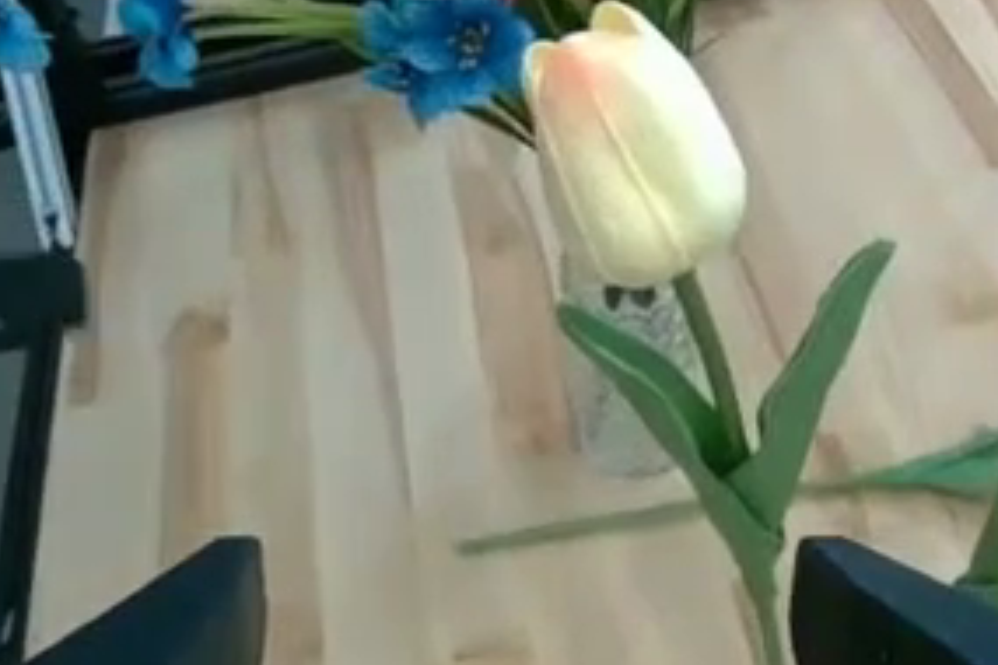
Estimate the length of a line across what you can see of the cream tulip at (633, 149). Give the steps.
Real size ≈ 4.3 cm
Edges: (588, 28), (680, 274)
Size in the image = √((680 − 588)² + (274 − 28)²) = 263 px
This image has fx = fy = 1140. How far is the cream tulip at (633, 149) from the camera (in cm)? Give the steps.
Distance from the camera = focal length × real size / size in the image = 1140 × 4.3 / 263 = 18.6 cm
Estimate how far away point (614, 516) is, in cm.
51.2
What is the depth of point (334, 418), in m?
0.572
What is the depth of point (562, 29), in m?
0.320
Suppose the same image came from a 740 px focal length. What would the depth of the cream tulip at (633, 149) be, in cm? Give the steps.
Distance from the camera = focal length × real size / size in the image = 740 × 4.3 / 263 = 12.1 cm
